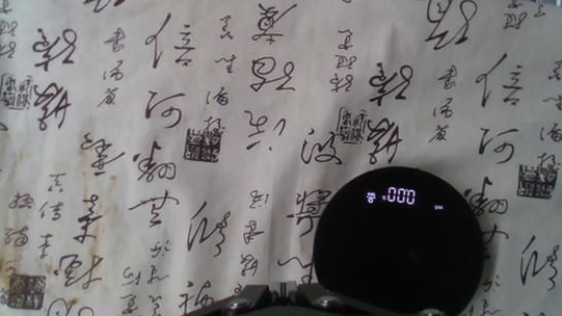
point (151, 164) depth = 42.7 centimeters.
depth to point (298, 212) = 42.1 centimeters.
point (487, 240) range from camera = 42.4 centimeters.
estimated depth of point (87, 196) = 42.7 centimeters.
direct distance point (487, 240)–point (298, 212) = 17.4 centimeters.
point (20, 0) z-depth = 43.1 centimeters.
